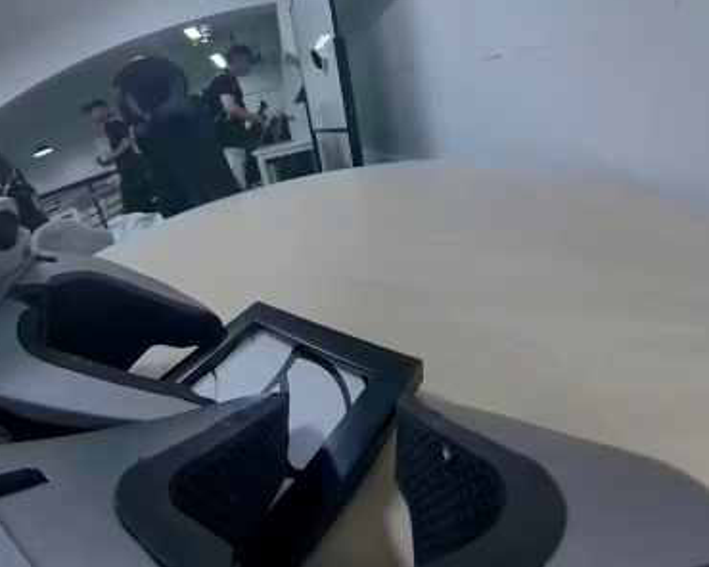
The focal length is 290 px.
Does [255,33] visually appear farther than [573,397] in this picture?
Yes

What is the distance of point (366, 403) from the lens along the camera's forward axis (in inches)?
4.37

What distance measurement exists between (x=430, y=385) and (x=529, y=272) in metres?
0.132

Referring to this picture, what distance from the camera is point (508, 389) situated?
13.3cm

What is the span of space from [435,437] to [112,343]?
0.562 ft

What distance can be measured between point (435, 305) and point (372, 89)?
149.3cm

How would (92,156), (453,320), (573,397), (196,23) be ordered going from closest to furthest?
1. (573,397)
2. (453,320)
3. (196,23)
4. (92,156)

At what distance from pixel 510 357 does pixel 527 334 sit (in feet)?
0.075

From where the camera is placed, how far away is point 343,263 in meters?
0.272

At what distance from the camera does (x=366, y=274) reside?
24.8cm

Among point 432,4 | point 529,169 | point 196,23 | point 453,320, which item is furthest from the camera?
point 196,23

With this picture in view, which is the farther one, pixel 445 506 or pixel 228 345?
pixel 228 345

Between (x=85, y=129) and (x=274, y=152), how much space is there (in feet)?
8.431

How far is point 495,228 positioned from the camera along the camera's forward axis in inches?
11.14

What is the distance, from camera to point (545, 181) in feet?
1.267

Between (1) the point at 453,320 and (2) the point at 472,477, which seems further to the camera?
(1) the point at 453,320

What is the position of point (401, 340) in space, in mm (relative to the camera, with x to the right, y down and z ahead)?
(29, 35, 176)

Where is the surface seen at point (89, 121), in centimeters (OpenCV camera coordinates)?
(-300.7, -180.7, 219.7)

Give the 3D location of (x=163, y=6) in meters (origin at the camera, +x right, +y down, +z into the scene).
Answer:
(-1.595, -2.362, 1.508)

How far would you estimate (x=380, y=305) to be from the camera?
209 millimetres

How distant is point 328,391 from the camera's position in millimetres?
121

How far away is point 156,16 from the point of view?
1537mm

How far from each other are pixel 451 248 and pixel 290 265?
157 mm
